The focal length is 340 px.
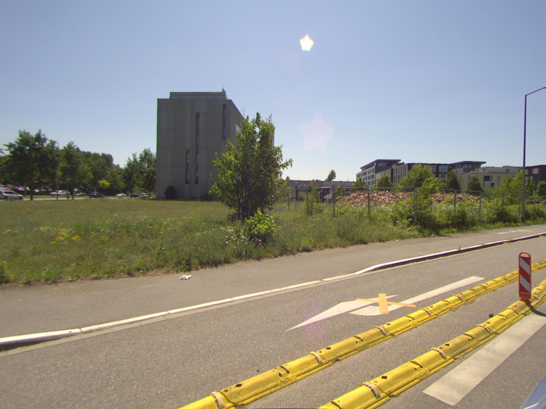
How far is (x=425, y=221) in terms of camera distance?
47.1ft

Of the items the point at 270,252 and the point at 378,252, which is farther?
the point at 378,252

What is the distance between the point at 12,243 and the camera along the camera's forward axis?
29.6ft

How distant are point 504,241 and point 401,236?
13.1 ft

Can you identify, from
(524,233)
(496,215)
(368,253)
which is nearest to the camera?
(368,253)

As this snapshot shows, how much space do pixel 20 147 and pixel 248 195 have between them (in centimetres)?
5223

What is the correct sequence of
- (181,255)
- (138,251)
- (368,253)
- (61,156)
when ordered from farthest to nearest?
(61,156) → (368,253) → (138,251) → (181,255)

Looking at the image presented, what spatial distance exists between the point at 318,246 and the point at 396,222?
6566mm

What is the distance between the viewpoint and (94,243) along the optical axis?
845 centimetres

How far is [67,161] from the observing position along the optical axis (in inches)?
2453

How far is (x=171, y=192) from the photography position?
77331 millimetres

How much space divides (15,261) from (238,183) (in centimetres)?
1024

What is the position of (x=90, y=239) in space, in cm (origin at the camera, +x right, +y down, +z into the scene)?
(-453, 82, 868)

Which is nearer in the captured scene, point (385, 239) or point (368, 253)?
point (368, 253)

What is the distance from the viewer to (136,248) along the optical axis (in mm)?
8296

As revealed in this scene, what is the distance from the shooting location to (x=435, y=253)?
9.15 meters

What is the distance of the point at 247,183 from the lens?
1775cm

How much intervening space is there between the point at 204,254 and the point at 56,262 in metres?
2.75

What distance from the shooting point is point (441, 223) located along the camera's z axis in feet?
50.6

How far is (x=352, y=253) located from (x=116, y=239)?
6.71 metres

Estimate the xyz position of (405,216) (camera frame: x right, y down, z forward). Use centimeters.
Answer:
(578, 49, 1451)

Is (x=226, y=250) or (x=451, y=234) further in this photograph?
(x=451, y=234)

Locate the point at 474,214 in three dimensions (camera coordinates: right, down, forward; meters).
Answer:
(10.79, 0.50, 17.64)
